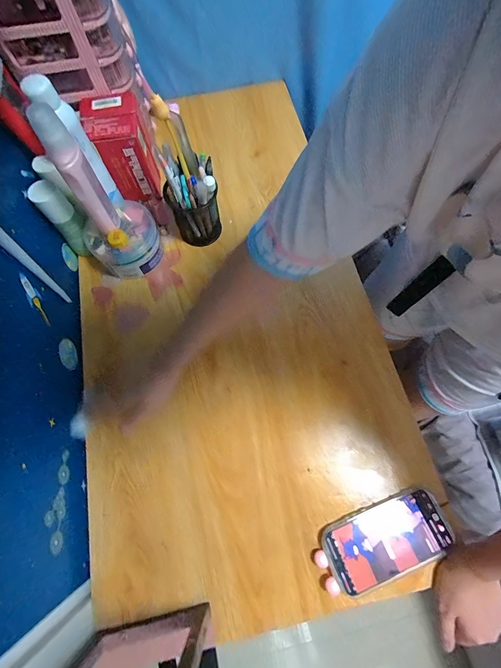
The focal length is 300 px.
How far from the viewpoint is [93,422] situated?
0.468 m

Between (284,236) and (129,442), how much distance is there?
0.376 metres

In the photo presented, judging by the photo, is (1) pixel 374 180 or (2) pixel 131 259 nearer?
(1) pixel 374 180

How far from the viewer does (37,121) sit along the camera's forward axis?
348 millimetres

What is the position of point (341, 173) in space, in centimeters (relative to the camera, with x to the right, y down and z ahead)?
(6.8, -11.9, 22.2)

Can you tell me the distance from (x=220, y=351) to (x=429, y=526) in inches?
15.27

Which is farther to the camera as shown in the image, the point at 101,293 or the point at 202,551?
the point at 101,293

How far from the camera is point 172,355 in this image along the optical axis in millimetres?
494

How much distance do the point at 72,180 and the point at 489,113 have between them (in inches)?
17.46

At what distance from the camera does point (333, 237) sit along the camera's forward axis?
0.922ft

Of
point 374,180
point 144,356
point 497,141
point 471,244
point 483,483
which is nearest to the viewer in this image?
point 497,141

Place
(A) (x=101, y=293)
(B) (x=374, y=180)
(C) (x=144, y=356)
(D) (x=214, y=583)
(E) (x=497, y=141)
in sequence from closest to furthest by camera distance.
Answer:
1. (E) (x=497, y=141)
2. (B) (x=374, y=180)
3. (D) (x=214, y=583)
4. (C) (x=144, y=356)
5. (A) (x=101, y=293)

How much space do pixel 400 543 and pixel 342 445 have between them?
139mm

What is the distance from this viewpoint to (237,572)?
406 mm

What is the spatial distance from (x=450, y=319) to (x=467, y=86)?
42.3 centimetres

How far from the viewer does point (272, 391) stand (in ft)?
1.619

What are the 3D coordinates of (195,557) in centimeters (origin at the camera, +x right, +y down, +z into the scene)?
(-7.6, 31.2, 41.7)

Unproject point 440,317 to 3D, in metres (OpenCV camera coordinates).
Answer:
(0.334, -0.029, 0.524)

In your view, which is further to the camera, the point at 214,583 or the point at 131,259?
the point at 131,259

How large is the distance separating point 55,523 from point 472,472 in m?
0.892

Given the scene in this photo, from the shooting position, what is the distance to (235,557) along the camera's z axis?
1.353ft

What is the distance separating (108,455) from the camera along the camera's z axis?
1.496 ft

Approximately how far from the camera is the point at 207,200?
48.8 cm
